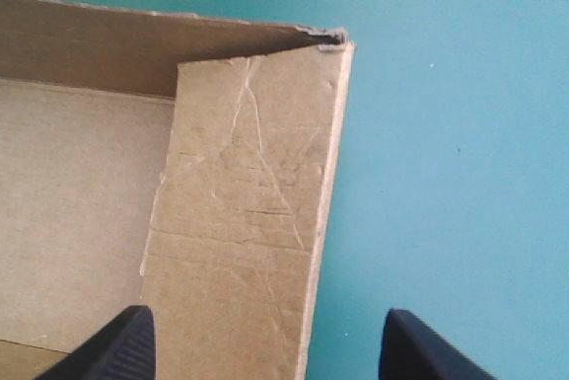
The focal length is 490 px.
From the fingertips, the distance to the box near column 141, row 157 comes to twenty-two centimetres.
